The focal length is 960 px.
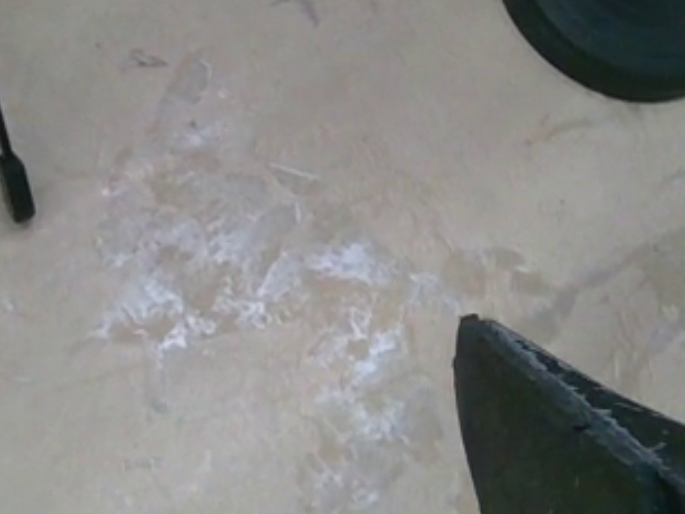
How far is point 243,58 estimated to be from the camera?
364 mm

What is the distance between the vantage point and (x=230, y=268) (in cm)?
33.0

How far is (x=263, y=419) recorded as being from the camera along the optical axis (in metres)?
0.314

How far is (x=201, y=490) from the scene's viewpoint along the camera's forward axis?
29.9 cm

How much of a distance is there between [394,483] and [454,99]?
0.507 ft

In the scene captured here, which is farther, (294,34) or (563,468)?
(294,34)

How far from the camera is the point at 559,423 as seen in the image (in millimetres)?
111

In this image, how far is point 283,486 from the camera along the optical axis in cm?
30.8

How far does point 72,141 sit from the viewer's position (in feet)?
1.079

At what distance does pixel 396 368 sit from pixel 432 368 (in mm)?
13

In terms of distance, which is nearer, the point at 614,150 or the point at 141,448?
the point at 141,448

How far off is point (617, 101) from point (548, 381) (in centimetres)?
31.7

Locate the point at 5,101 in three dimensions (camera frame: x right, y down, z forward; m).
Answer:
(-0.121, -0.055, 0.327)

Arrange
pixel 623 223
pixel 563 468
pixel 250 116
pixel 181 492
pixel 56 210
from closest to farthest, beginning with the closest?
1. pixel 563 468
2. pixel 181 492
3. pixel 56 210
4. pixel 250 116
5. pixel 623 223

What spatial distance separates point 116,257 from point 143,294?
1.6 cm

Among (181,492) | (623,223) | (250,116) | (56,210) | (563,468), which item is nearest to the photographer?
(563,468)

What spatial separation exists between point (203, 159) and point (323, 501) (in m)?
0.125

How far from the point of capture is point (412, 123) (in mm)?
377

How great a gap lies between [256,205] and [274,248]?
1.7cm

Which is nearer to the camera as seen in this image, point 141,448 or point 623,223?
point 141,448

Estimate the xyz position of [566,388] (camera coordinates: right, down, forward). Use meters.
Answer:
(0.026, 0.015, 0.117)

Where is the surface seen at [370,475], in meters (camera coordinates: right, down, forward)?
(0.008, 0.070, 0.319)

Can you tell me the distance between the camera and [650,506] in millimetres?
90
